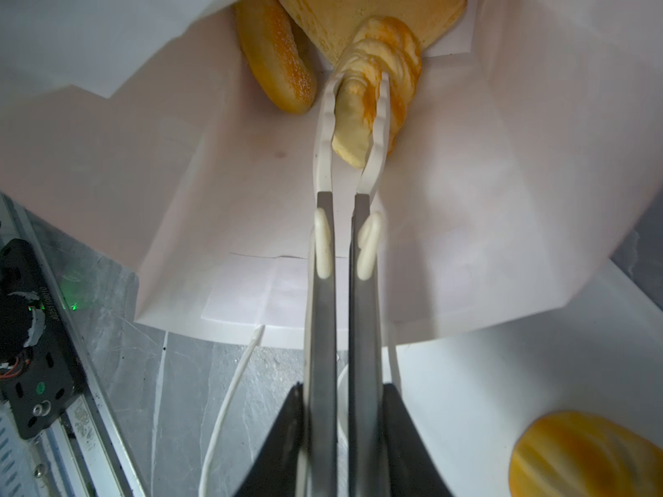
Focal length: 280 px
Q: Pixel <286, 65> is how far from pixel <454, 434>?
A) 97.2 centimeters B) 27.2 centimeters C) 51.4 centimeters D) 14.4 centimeters
A: B
Q: As seen in the photo, which lies farther from the camera: pixel <357, 30> or pixel <30, 396>?
A) pixel <30, 396> B) pixel <357, 30>
A: A
Q: quick check: pixel <61, 285> or pixel <286, 65> closer to cam?
A) pixel <61, 285> B) pixel <286, 65>
A: B
Q: Can you estimate how far pixel <30, 396> is from pixel <61, 285>?
A) 5.2 centimeters B) 1.3 centimeters C) 2.7 centimeters D) 10.3 centimeters
A: D
Q: Of pixel <204, 416> and pixel <454, 434>, which is a longer way from the camera?
A) pixel <454, 434> B) pixel <204, 416>
A: B
Q: Can you tell how far pixel <253, 377> is from the camera?
A) 3.6 centimeters B) 6.9 centimeters C) 13.0 centimeters D) 24.7 centimeters
A: D
